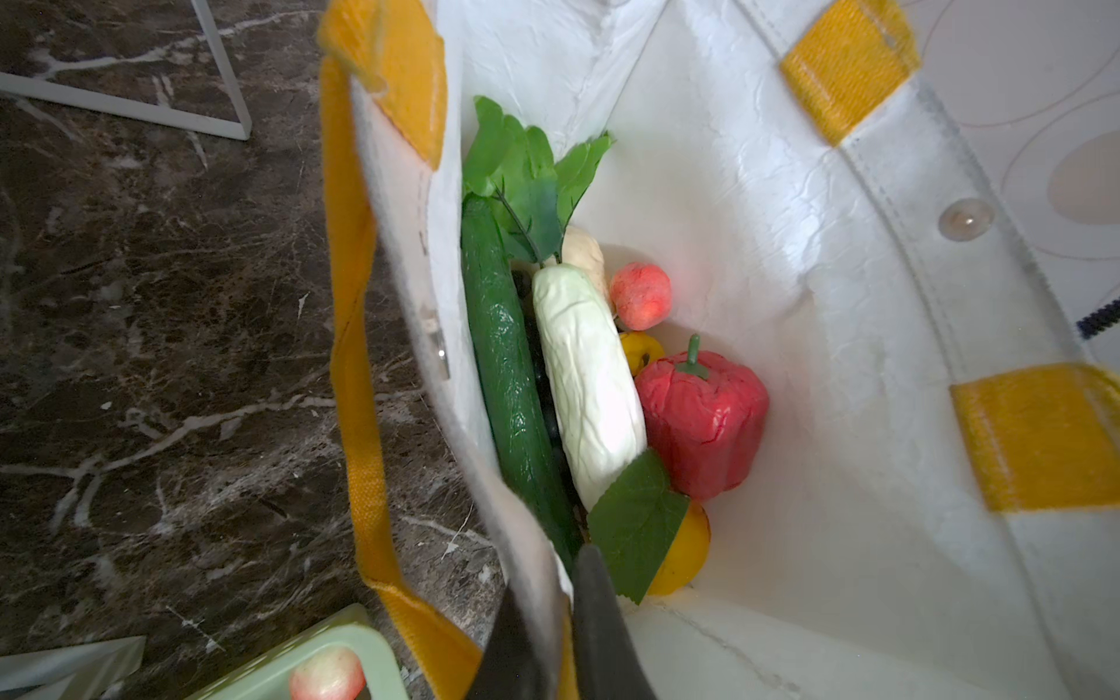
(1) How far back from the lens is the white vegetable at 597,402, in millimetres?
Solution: 187 millimetres
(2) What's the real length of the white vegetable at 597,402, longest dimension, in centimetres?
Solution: 10.2 centimetres
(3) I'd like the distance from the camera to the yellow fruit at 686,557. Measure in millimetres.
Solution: 217 millimetres
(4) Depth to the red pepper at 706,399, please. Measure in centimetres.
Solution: 19.7 centimetres
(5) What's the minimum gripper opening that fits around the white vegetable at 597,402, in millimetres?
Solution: 39 millimetres
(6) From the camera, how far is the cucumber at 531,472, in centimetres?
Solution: 18.6 centimetres
